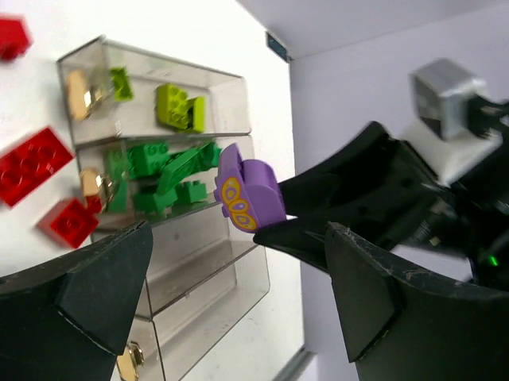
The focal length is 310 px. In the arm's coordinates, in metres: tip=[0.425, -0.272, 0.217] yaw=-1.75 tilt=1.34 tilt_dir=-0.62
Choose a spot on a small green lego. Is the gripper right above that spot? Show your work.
Small green lego: at (124, 94)
Where the gripper would land: (23, 236)
Gap right in the picture ≈ 0.061 m
Gap up in the picture ≈ 0.144 m
Picture right, in the arm's axes = (cos(yaw), sin(yaw)) = (cos(-1.75), sin(-1.75)) = (-0.178, -0.984)
Picture up, in the arm's axes = (-sin(yaw), cos(yaw)) = (0.984, -0.178)
Move = gap right × picture right + gap up × picture up = 0.061 × (-0.178, -0.984) + 0.144 × (0.984, -0.178) = (0.131, -0.086) m
Target = tip + move = (0.425, -0.272) + (0.131, -0.086) = (0.556, -0.358) m
Distance to move = √(0.131² + (-0.086)²) = 0.157 m
Lined up (within 0.02 m)? 0.157 ≥ 0.02, so no
